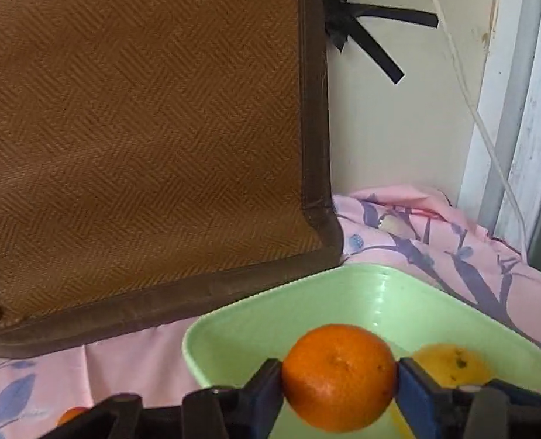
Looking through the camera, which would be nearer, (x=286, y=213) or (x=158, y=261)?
(x=158, y=261)

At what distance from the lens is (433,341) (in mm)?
278

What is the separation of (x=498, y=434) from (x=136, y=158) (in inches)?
13.89

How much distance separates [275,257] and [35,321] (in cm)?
22.8

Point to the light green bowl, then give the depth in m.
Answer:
(388, 295), 0.307 m

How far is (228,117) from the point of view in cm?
38.9

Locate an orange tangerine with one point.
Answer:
[338, 377]

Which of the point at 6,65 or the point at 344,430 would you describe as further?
the point at 6,65

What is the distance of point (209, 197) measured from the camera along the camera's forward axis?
0.411 meters

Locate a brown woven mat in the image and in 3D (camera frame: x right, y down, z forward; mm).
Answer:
(119, 134), at (-131, -74, 355)

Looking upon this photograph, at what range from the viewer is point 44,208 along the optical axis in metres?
0.350

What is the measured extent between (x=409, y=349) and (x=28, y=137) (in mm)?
348

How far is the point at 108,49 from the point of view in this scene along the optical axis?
0.326 metres

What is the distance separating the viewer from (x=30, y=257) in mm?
360

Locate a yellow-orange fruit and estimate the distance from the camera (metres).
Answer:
(452, 362), 0.203 metres

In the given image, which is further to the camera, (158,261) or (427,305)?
(158,261)

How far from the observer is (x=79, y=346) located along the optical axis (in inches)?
12.21

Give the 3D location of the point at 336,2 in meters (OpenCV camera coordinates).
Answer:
(0.058, -0.220, 0.398)

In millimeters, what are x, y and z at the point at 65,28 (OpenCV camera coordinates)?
(-171, -156, 303)

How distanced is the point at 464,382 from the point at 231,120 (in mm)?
294

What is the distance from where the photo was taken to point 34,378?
0.886 ft
